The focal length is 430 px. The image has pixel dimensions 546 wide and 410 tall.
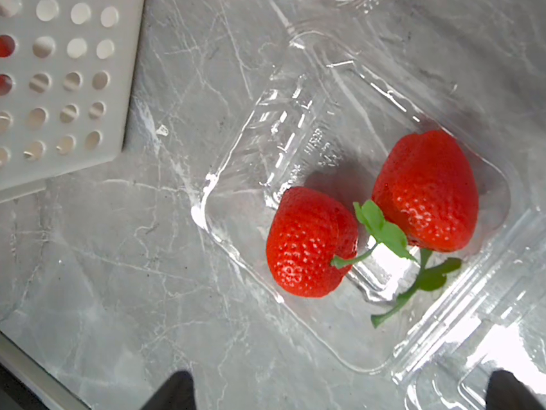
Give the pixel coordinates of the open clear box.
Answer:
(233, 200)

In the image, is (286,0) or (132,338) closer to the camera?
(286,0)

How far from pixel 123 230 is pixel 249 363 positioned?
10.3 centimetres

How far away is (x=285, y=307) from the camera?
0.744 feet

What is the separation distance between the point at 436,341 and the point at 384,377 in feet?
0.106

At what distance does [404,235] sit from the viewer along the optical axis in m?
0.151

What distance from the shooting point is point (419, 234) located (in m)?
0.147

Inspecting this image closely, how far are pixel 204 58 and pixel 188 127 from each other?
35mm

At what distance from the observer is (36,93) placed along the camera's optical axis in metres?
0.207

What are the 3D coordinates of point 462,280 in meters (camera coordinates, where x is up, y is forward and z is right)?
(-0.029, 0.175, 0.079)

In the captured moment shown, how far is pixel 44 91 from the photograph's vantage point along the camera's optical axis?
8.31 inches

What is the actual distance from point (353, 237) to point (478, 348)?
6.9 centimetres

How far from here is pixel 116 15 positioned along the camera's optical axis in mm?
218

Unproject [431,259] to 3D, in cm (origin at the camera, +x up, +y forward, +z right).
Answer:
(-2.1, 17.5, 6.6)

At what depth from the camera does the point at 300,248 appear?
0.576 feet

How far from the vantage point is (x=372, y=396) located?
212 mm

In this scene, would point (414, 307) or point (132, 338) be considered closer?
point (414, 307)

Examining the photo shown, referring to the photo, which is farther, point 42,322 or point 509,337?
point 42,322
